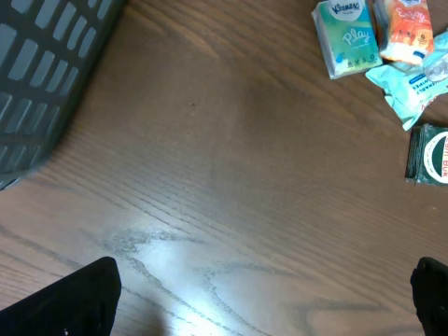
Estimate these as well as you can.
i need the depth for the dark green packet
The dark green packet sits about 32.2 cm away.
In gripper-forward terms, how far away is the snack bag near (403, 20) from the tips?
25.1 cm.
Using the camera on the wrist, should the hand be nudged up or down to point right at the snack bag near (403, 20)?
Up, toward the snack bag near (403, 20).
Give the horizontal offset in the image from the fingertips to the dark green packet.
Probably 19.0 cm to the right.
